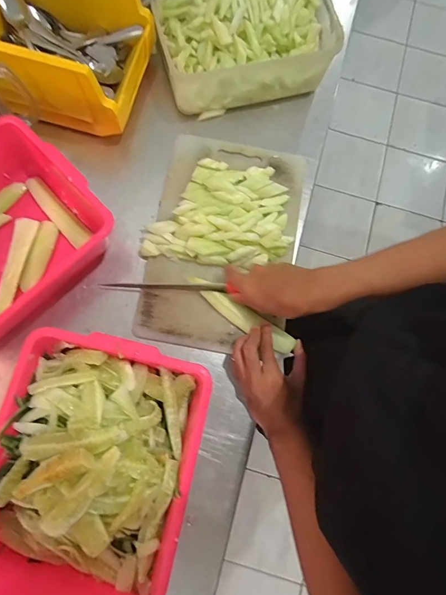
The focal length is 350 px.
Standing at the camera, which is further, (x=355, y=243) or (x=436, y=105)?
(x=436, y=105)

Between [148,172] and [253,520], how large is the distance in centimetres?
129.0

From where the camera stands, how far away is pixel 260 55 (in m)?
0.580

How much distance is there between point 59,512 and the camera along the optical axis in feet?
1.253

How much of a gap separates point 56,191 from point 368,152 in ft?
5.150

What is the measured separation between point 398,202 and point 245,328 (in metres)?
1.406

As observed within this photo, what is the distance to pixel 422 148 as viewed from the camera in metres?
1.725

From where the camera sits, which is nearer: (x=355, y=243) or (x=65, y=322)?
(x=65, y=322)

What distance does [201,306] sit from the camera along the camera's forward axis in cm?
53.6

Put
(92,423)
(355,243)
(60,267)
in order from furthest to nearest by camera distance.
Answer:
(355,243)
(60,267)
(92,423)

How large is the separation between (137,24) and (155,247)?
378 millimetres

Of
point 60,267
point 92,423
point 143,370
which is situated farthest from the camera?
point 60,267

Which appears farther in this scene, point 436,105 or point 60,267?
point 436,105

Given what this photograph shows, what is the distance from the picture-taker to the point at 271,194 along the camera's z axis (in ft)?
1.888

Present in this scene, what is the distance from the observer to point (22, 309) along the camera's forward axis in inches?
19.28

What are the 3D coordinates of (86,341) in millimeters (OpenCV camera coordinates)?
(-172, 55, 433)

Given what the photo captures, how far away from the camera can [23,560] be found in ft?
1.395

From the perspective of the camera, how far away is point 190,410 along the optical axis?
48.5 centimetres

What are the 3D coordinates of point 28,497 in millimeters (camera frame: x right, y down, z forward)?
(-227, 232, 406)

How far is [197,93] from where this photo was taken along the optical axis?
1.910 feet

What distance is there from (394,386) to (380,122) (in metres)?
1.807

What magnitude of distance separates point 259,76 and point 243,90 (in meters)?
0.033

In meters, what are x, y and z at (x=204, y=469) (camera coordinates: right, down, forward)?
(-0.028, 0.241, 0.505)
